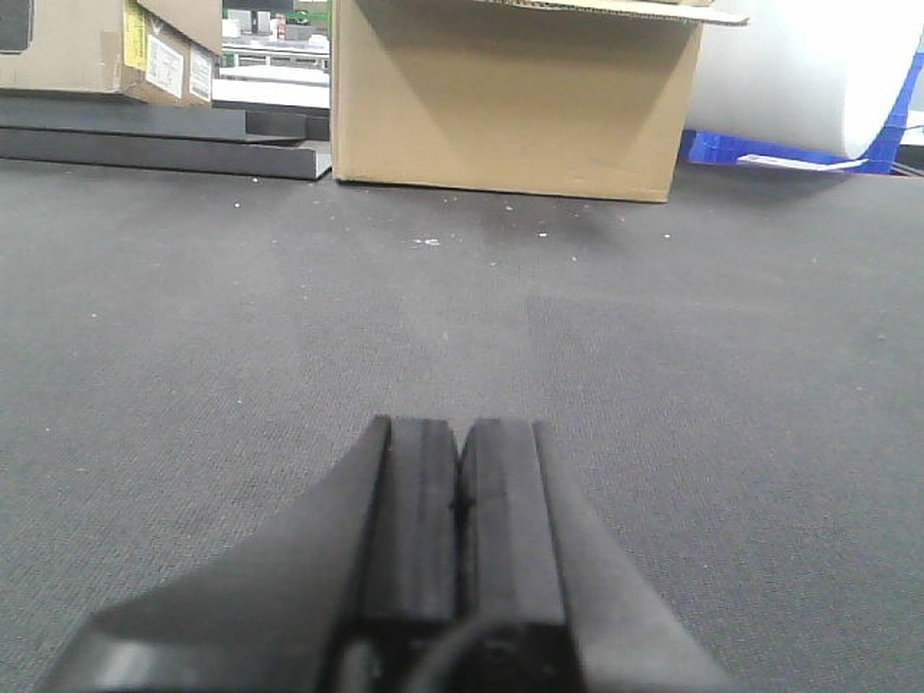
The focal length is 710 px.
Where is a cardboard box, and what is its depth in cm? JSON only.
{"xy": [553, 97], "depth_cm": 88.2}
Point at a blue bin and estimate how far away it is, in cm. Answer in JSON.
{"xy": [700, 147], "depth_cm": 129.9}
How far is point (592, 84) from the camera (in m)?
0.881
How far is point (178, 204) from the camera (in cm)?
78.7
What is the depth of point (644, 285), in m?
0.639
